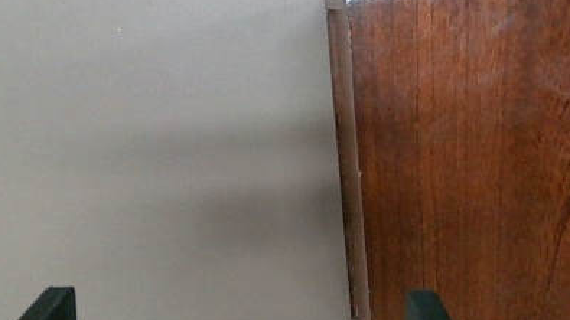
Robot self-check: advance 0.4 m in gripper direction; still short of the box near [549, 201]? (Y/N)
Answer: N
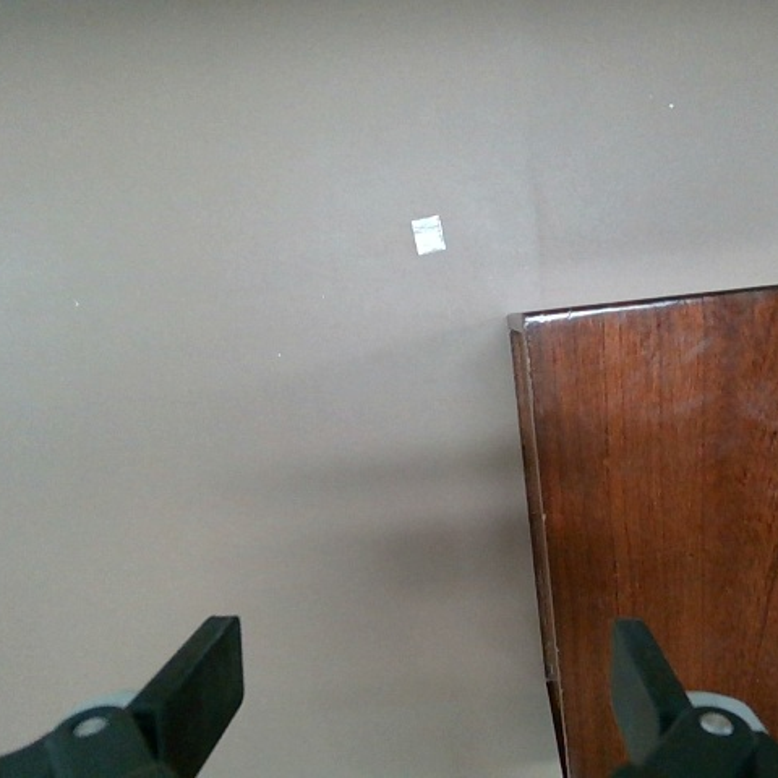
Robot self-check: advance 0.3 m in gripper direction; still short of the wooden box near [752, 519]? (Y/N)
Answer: N
